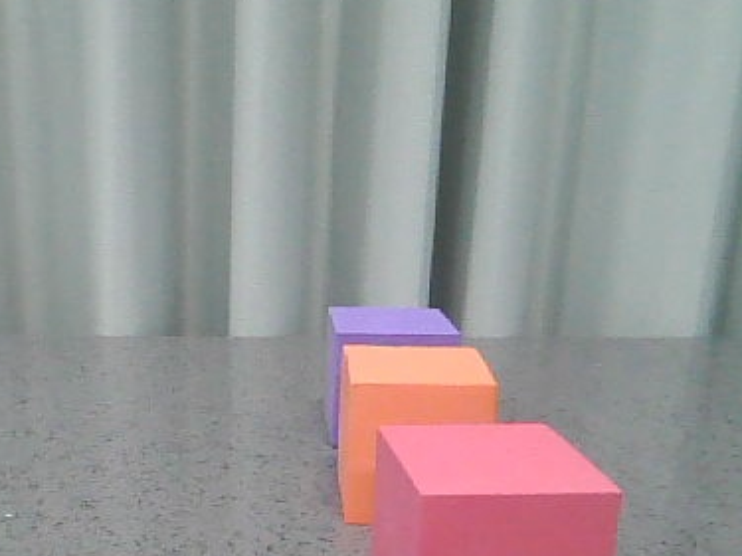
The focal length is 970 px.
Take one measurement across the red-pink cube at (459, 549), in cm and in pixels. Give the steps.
True size ~ 8.0 cm
Opposite edges: (372, 549), (614, 549)
Size in the image = 614 - 372 = 242 px
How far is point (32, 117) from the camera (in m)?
0.688
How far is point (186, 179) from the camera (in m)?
0.709
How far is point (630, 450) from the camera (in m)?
0.495
